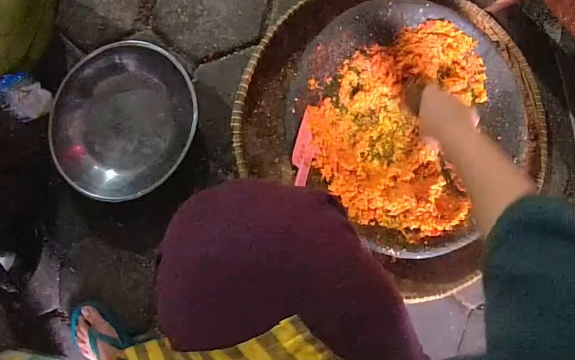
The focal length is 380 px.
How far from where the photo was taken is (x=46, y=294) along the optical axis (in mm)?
581

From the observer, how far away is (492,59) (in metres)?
0.55

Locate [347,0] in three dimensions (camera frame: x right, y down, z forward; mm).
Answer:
(94, -307, 592)

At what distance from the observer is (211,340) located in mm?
290

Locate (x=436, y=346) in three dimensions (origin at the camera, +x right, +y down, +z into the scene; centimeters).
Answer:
(30.4, 33.6, 68.6)

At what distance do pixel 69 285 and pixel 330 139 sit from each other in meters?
0.51

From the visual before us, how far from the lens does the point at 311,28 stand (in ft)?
1.95

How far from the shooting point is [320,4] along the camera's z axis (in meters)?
0.58

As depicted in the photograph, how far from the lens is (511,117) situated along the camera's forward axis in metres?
0.57

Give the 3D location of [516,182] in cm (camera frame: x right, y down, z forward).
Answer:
(25.6, -0.4, 37.6)

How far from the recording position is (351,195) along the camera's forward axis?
554mm

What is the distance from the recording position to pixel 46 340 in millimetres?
585

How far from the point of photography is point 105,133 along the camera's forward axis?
0.57m
